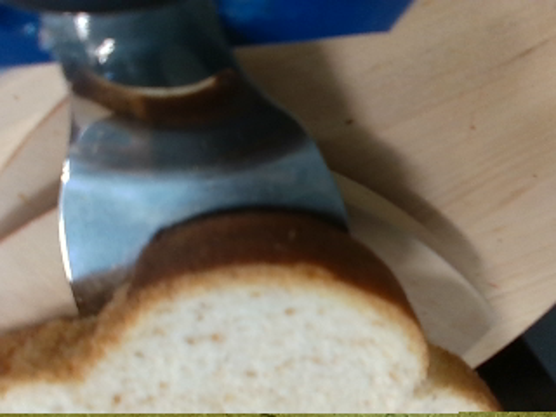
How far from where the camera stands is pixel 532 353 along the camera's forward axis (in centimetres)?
14.9

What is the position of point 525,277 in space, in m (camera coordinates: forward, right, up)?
(0.131, 0.058, -0.017)

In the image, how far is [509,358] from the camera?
0.15 metres

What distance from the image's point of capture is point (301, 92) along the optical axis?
10.0 centimetres

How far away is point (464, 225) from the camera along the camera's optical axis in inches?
4.74

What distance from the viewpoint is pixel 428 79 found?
0.335 ft

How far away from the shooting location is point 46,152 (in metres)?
0.08

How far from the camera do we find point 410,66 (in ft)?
0.33

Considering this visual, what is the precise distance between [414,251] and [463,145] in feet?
0.08

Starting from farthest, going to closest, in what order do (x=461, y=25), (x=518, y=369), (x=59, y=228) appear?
(x=518, y=369) → (x=461, y=25) → (x=59, y=228)

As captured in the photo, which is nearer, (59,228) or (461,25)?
(59,228)

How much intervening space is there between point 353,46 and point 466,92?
0.99 inches

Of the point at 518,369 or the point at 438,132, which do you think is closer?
the point at 438,132

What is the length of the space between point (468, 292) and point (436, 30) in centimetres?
5.2

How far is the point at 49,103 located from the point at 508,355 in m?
0.13

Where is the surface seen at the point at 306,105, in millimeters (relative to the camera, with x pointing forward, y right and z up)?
(101, 4, 19)

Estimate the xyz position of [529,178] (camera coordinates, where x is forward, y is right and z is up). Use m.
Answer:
(0.116, 0.053, 0.006)

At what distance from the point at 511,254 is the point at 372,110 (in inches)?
2.06

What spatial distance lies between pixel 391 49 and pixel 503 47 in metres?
0.02

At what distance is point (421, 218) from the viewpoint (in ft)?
0.39

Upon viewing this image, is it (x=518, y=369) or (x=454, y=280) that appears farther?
(x=518, y=369)

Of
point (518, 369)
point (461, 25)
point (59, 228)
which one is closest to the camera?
point (59, 228)

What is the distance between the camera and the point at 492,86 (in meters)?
0.10
